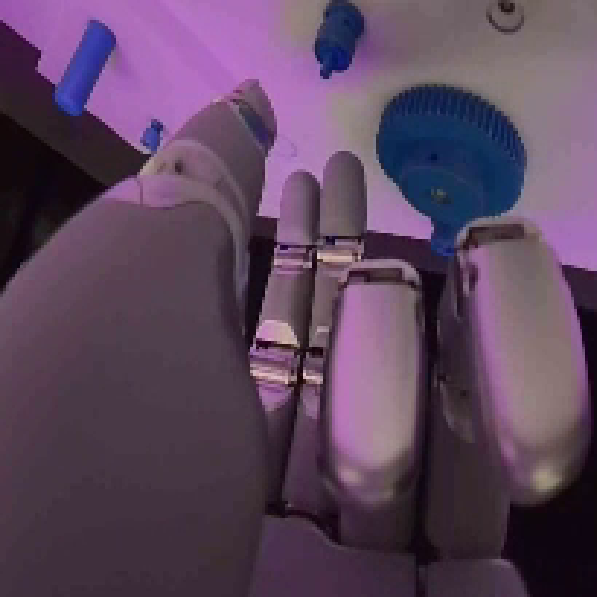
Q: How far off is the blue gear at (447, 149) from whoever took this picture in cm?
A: 13.8 cm
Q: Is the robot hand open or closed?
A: Partly open, two fingers curled
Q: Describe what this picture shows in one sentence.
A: A grey robotic hand with some fingers extended and others curled is in front of a pale, purple-lit surface holding several blue parts, including a large toothed gear.
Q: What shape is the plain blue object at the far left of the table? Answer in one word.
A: Cylinder
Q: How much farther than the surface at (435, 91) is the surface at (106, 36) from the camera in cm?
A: 2.2 cm
